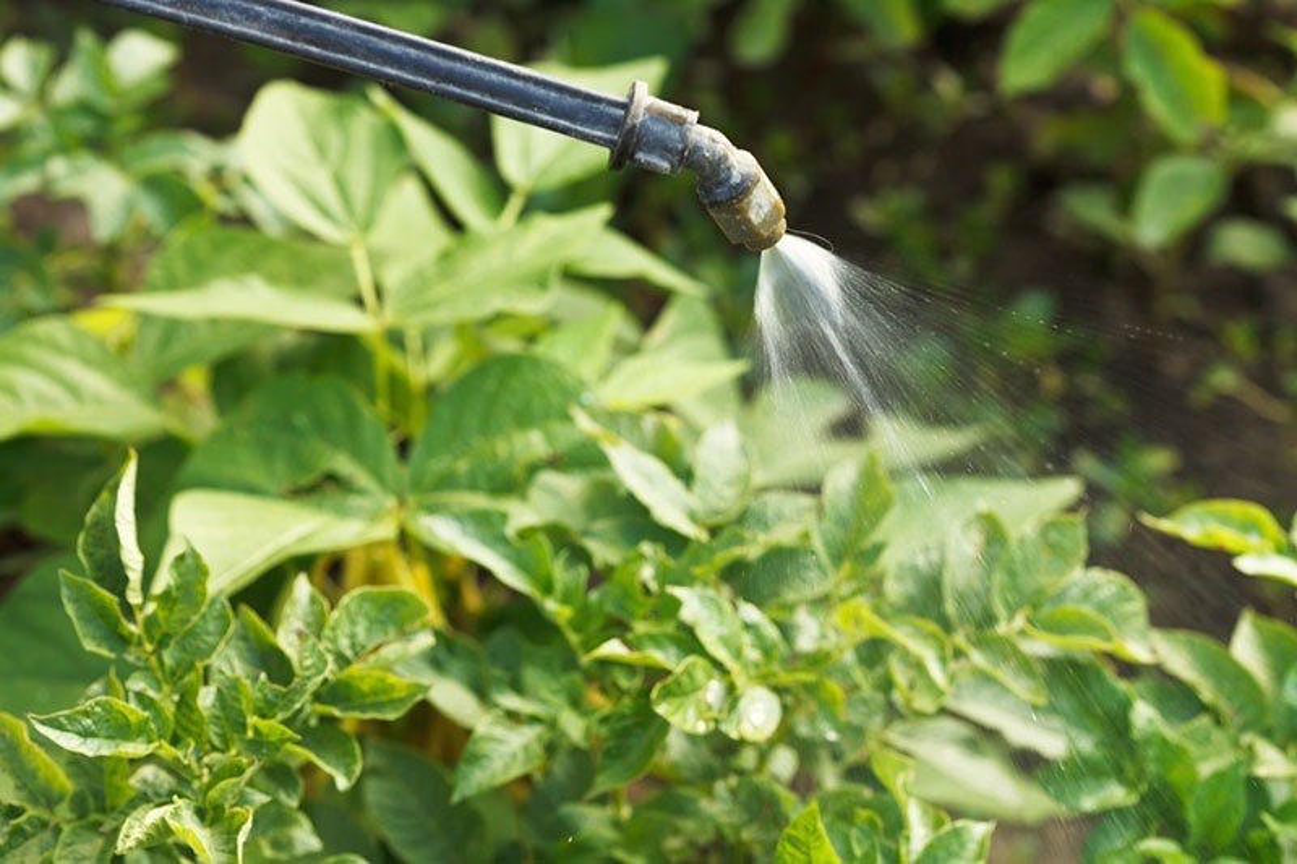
depth margin the broad green leaf at x=248, y=307 over the metal pipe joint at x=710, y=166: 19.5 cm
depth margin the green stem at x=378, y=325 over the nozzle tip at x=751, y=211: 19.8 cm
depth reading for the spot at x=561, y=692: 74.1 cm
